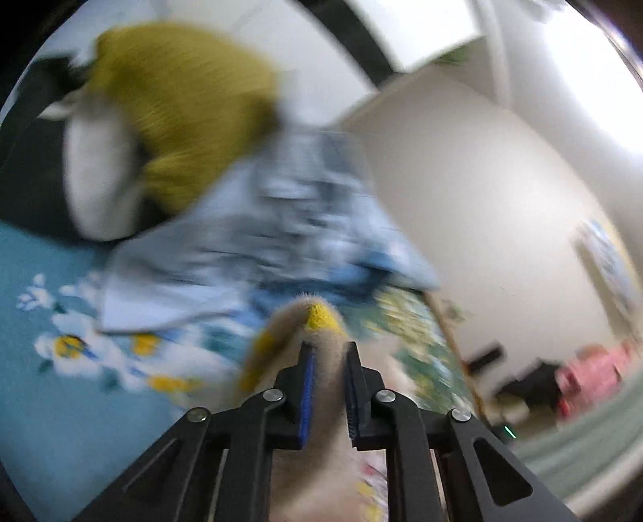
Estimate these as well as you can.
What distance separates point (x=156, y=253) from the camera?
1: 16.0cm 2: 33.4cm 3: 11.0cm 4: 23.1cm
1
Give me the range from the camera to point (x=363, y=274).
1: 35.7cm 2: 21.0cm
1
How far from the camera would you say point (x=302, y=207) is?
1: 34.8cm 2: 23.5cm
2
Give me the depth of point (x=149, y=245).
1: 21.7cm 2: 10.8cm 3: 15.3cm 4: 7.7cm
3
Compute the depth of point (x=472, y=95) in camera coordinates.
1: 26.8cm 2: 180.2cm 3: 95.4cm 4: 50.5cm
2
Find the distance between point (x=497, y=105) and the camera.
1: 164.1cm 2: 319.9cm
1
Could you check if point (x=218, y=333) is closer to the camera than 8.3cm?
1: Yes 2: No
2
